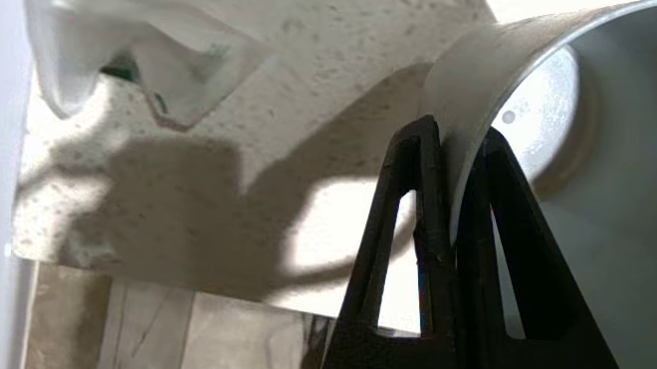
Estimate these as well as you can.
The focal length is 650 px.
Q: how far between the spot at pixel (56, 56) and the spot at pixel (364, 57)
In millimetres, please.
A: 118 millimetres.
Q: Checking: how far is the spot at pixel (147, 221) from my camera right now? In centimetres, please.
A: 29.0 centimetres.
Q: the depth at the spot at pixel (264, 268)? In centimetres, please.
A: 29.6 centimetres.
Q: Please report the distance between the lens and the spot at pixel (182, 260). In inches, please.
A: 11.6 inches.
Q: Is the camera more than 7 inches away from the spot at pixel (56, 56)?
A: Yes.
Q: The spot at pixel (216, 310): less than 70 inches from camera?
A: Yes.
